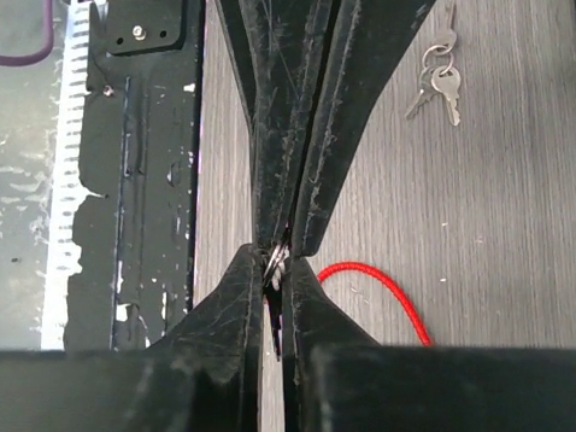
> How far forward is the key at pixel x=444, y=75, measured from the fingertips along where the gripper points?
0.201 m
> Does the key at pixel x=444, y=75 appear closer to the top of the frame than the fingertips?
yes
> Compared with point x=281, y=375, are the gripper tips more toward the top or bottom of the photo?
top
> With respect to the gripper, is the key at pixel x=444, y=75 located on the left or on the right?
right
